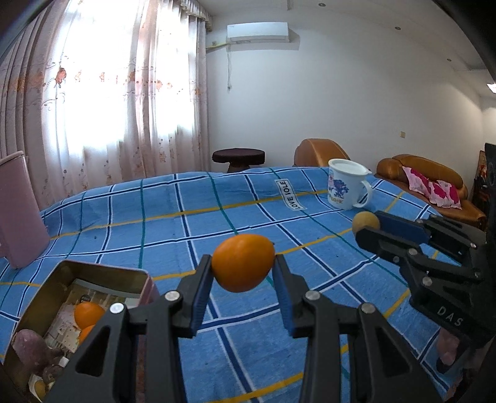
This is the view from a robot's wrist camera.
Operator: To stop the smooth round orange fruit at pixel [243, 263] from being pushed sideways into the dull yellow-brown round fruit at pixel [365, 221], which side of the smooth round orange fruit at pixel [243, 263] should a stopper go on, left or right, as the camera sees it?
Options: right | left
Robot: right
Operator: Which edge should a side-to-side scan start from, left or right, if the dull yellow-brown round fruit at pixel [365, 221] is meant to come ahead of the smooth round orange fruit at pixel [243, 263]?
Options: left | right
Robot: right
